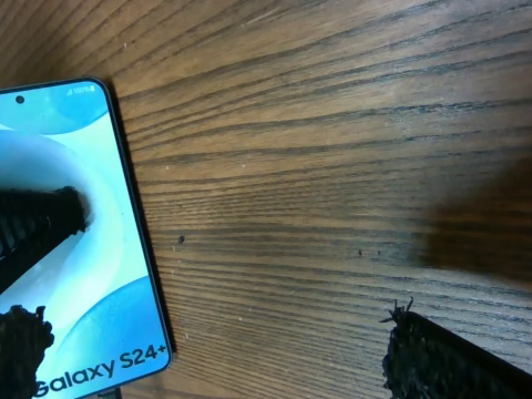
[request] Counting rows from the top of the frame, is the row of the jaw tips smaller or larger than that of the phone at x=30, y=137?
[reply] The row number is larger for the jaw tips.
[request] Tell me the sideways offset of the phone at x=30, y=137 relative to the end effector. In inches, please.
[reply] Something like 3.4 in to the left.
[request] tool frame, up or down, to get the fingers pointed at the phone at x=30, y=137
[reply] Go up.
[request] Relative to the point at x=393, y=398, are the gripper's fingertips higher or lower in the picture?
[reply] The gripper's fingertips are higher in the picture.
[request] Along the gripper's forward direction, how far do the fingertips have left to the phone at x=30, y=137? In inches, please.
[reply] About 3.4 in, forward only.
